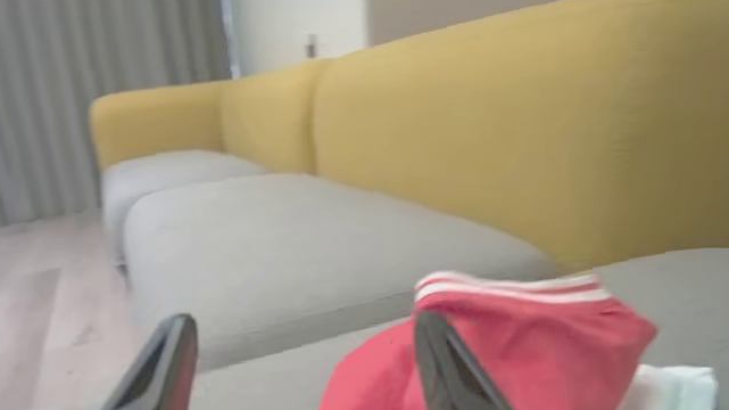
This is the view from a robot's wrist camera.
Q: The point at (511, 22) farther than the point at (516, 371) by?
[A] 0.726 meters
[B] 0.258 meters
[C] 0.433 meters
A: [A]
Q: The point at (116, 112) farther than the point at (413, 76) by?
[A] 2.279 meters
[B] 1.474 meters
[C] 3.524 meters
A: [B]
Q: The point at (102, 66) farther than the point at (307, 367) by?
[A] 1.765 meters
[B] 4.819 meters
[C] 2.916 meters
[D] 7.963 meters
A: [C]
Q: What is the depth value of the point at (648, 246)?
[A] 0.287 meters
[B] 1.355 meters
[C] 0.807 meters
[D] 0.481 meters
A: [C]
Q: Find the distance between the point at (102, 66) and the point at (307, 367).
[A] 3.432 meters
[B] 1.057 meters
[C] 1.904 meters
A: [A]
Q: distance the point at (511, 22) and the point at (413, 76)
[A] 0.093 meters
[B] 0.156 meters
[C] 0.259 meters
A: [C]
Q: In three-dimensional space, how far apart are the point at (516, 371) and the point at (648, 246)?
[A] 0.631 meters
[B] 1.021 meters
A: [A]
